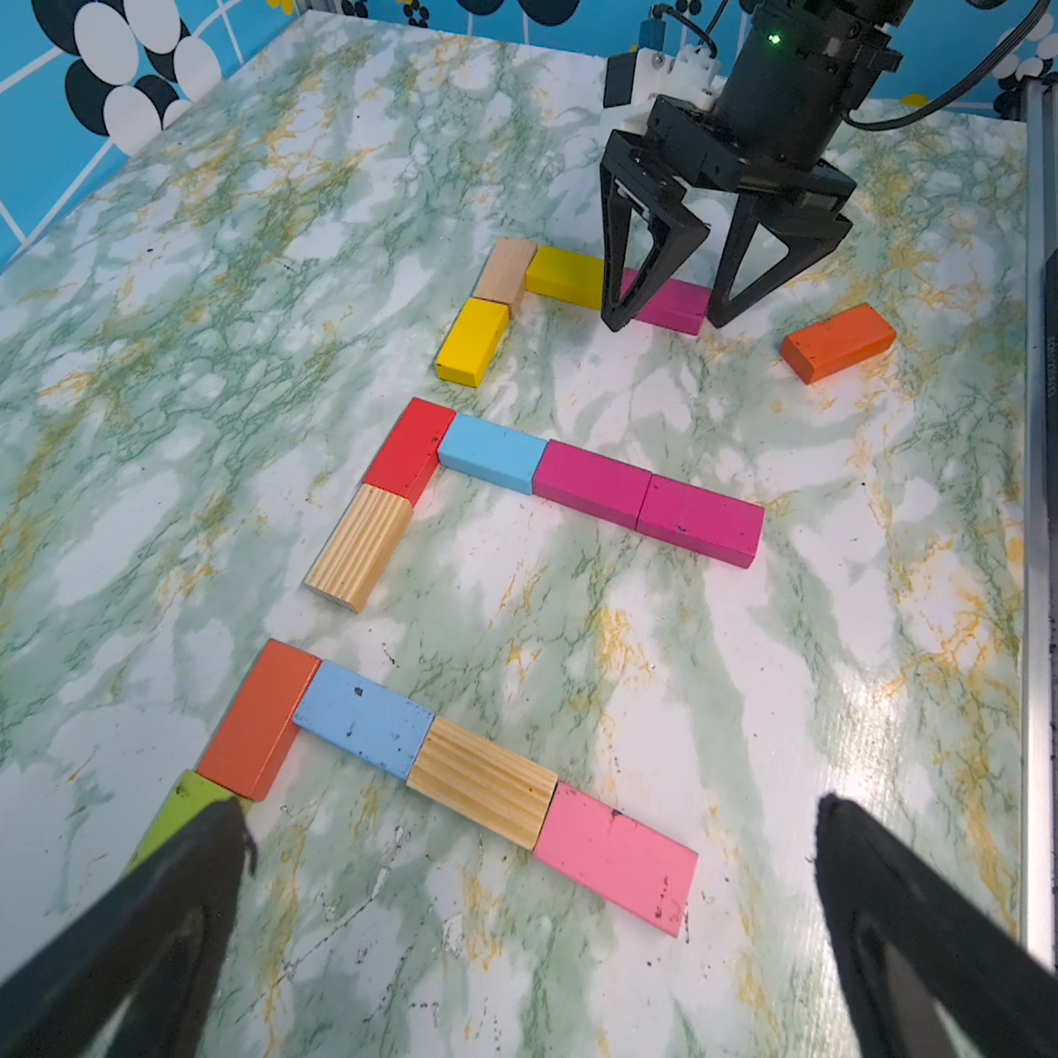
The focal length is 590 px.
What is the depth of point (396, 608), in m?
0.309
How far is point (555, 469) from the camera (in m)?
0.326
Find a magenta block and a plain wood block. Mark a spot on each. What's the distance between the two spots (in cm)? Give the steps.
Magenta block: pixel (697, 519), depth ≈ 30.6 cm
Plain wood block: pixel (474, 777), depth ≈ 25.4 cm
Offset across the image ≈ 15.0 cm
Depth offset = 30.6 - 25.4 = 5.2 cm
Total distance = √(offset across the image² + depth offset²) = √(15.0² + 5.2²) = 15.9 cm
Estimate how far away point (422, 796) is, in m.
0.263
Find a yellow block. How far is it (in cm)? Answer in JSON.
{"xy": [474, 339], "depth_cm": 37.7}
